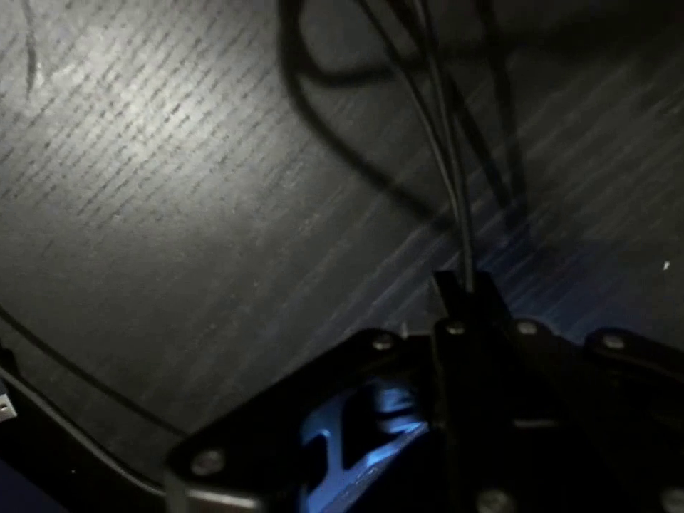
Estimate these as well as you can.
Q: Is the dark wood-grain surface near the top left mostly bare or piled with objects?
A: Mostly bare
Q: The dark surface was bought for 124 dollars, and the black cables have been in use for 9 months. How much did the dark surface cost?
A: 124 dollars
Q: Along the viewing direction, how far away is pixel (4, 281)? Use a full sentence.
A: The z-distance from the camera to pixel (4, 281) is 0.211 metres.
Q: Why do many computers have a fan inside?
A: A fan moves air through the computer to keep its parts from overheating.
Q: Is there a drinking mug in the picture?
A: No, there isn't one.
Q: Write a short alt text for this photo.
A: A black gripper with a blue-lit part and thin cables sits over a dark wood-grain surface.
